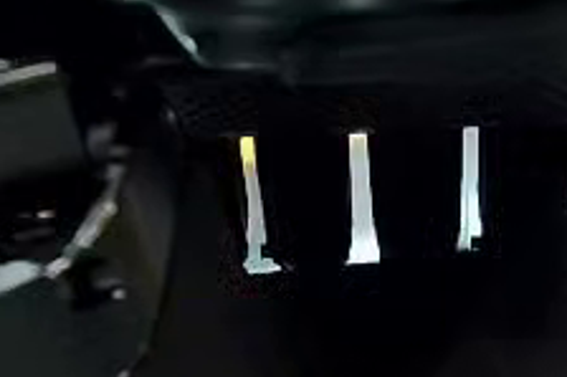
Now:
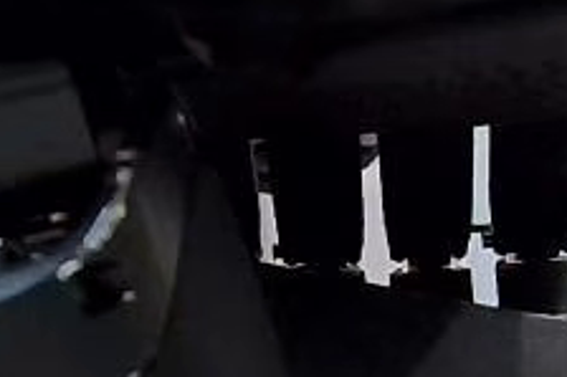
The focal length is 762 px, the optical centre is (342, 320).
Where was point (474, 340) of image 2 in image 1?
moved
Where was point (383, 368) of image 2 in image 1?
moved
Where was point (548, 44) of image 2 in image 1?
on the gripper
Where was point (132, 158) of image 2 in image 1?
on the gripper
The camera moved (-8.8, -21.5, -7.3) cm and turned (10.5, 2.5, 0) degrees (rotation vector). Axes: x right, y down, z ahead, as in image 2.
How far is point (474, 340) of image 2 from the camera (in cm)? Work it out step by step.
Match in image 1: it moved, so can't triangulate
Estimated depth: about 9.2 cm
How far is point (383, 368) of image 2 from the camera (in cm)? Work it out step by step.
Match in image 1: it moved, so can't triangulate
Estimated depth: about 9.0 cm
